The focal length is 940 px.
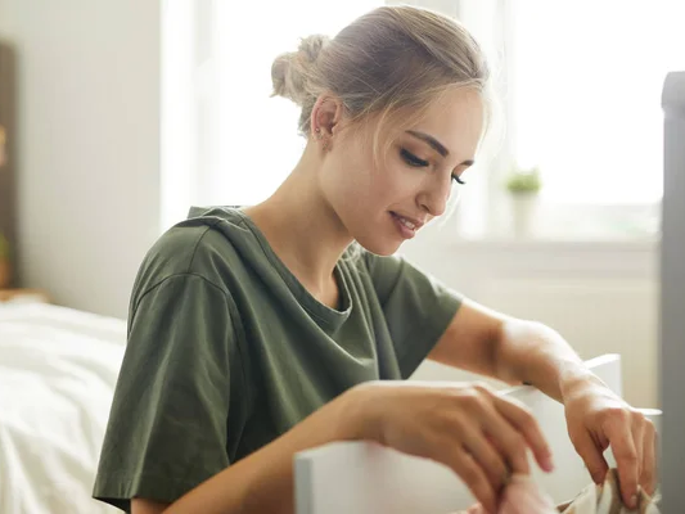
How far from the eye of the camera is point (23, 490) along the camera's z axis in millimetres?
1353

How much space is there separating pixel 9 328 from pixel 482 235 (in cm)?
145

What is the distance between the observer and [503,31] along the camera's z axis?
2.94 m

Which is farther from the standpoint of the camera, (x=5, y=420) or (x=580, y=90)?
(x=580, y=90)

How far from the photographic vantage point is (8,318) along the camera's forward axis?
2.30m

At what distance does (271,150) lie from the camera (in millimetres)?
3436

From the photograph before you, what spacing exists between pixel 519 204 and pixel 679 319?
7.96ft

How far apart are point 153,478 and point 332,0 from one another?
2.68 m

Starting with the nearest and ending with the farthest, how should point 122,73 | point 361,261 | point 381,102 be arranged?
point 381,102
point 361,261
point 122,73

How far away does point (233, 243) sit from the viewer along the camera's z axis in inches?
40.5

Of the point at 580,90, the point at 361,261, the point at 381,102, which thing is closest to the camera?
the point at 381,102

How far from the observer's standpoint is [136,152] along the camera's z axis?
3.45 meters

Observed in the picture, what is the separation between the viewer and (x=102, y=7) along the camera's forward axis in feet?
11.6

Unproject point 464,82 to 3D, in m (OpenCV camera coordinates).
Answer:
(0.14, -0.20, 1.09)

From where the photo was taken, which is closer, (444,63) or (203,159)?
(444,63)

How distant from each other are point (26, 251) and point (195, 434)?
320cm

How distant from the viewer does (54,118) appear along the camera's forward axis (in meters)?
3.71

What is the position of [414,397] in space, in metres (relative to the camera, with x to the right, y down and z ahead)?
(0.05, 0.09, 0.60)

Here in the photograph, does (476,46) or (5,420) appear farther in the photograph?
(5,420)

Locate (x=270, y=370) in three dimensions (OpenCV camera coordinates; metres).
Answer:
(-0.08, 0.12, 0.98)

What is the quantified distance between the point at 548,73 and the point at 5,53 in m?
2.14

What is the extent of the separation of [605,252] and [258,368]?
1874 millimetres

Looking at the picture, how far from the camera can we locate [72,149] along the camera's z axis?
144 inches
